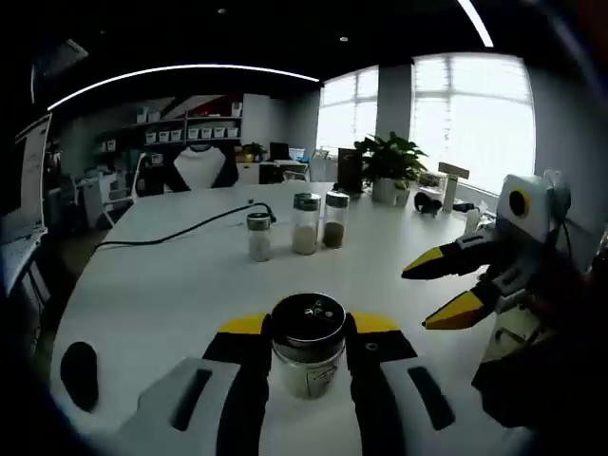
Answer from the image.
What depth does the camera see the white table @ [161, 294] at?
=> 9.7 inches
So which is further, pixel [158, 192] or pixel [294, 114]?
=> pixel [294, 114]
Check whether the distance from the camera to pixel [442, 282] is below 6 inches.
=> no
